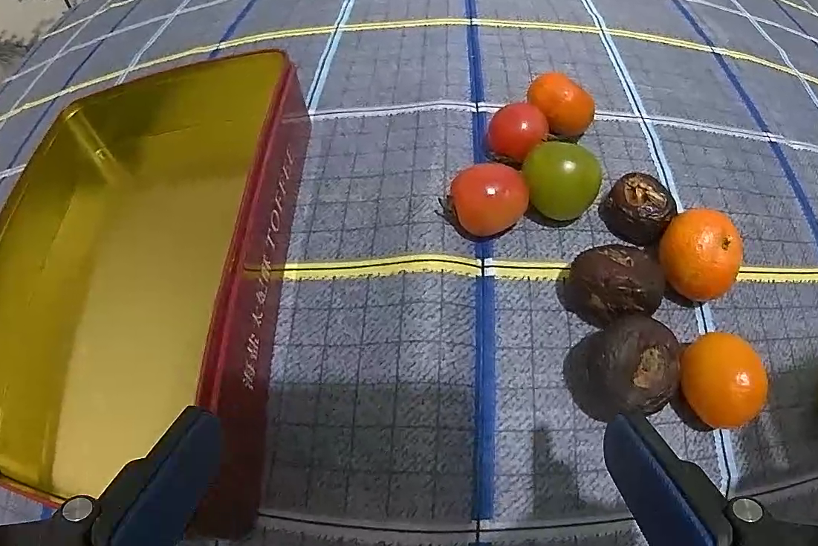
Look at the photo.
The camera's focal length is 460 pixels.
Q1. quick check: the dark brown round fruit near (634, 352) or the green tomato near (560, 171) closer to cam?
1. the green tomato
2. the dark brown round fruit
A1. 2

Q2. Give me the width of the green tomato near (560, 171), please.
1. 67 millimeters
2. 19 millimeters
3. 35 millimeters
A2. 3

